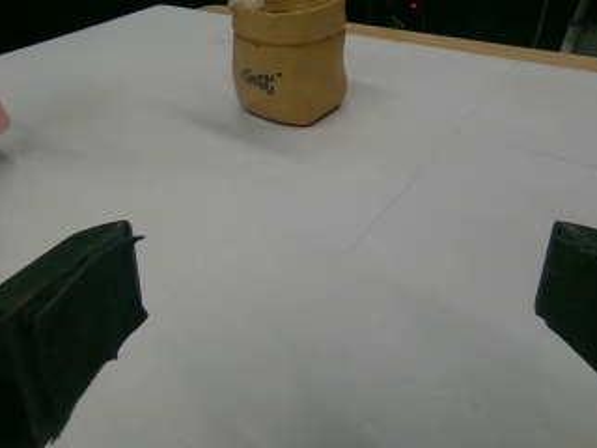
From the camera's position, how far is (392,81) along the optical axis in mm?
340

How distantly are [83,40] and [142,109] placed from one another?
24.0cm

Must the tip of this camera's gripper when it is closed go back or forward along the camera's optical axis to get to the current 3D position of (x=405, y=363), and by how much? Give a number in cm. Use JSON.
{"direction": "forward", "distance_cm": 3.6}

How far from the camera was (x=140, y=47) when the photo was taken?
45.3 centimetres

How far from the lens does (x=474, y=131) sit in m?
0.27

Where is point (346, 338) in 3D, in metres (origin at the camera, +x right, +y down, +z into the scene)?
(0.019, 0.045, 0.158)

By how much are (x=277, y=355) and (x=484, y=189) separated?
0.15m

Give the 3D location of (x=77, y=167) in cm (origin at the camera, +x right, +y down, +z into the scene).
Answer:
(-14.8, -3.8, 27.2)

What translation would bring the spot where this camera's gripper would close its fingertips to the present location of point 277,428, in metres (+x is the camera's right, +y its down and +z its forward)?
(-0.017, 0.061, 0.022)

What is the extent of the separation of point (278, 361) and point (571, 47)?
167.9cm

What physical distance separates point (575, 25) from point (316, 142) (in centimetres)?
152.9

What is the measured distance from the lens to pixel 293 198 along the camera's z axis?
0.23 meters

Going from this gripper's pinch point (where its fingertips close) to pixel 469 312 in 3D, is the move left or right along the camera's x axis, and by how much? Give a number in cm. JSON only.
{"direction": "right", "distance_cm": 5.9}

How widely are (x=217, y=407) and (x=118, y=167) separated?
18.5cm

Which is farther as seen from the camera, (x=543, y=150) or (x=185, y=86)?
(x=185, y=86)

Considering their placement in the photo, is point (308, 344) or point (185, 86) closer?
point (308, 344)

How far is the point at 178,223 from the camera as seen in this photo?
22.0 cm

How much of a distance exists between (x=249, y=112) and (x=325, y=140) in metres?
0.07

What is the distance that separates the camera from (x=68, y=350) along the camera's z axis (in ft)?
0.21

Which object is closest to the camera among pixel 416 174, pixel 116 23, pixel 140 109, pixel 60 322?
pixel 60 322

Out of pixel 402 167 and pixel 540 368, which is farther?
pixel 402 167

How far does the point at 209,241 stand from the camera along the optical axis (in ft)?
0.68

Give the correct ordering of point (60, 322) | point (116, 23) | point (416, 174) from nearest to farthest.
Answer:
point (60, 322) < point (416, 174) < point (116, 23)

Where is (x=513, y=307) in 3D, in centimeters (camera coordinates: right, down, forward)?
(8.7, 3.4, 16.2)

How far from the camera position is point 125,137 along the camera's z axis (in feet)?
0.98

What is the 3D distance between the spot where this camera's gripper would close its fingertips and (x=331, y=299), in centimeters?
6.6

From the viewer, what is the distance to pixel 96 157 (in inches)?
10.99
